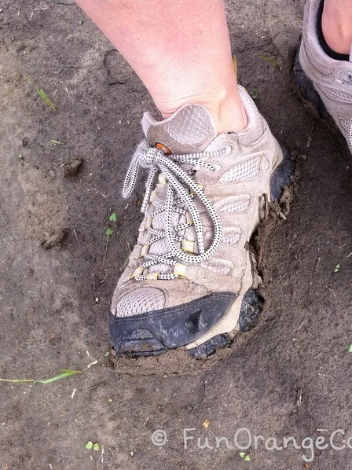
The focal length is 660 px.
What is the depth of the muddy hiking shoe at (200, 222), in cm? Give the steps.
Edges: (239, 86), (212, 353)
True size parallel to the image plane ≈ 22.4 cm
Size in pixels = √((239 − 212)² + (353 − 86)²) = 268 px
Distance from the camera = focal length × true size ÷ size in pixels = 660 × 22.4 ÷ 268 = 55.2 cm
